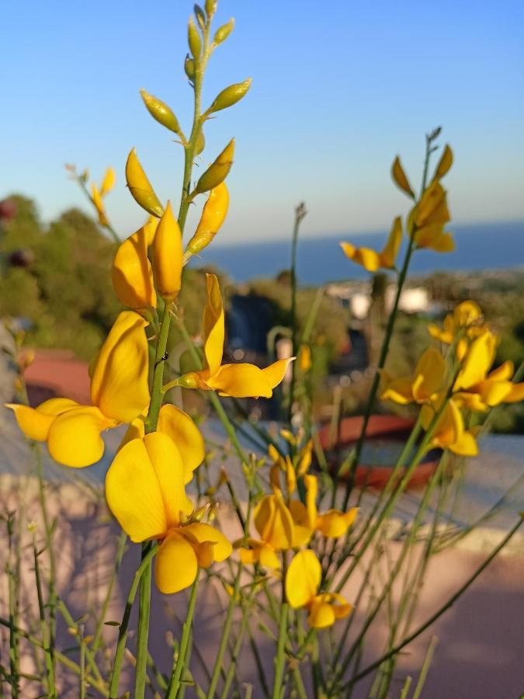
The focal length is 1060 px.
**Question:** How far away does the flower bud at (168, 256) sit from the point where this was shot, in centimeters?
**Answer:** 19.5 centimeters

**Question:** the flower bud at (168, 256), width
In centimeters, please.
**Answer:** 0.5 centimeters

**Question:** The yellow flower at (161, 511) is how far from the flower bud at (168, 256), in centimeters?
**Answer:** 5.0 centimeters

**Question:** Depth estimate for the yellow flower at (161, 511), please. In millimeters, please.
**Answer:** 206 millimeters

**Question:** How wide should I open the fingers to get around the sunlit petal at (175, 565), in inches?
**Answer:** 0.3 inches

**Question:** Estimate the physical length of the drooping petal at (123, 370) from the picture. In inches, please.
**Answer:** 0.8 inches

